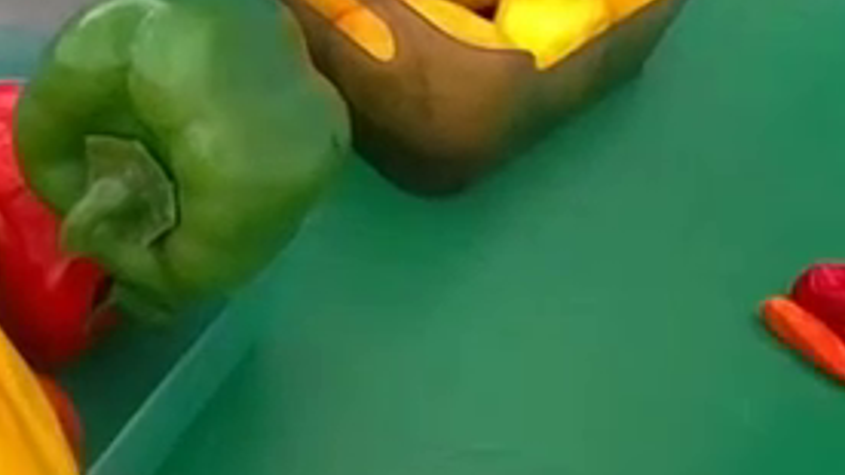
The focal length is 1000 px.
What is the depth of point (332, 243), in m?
0.38
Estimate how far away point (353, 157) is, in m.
0.40
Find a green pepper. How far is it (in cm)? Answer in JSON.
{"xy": [185, 127], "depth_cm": 22.3}
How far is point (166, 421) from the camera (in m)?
0.30
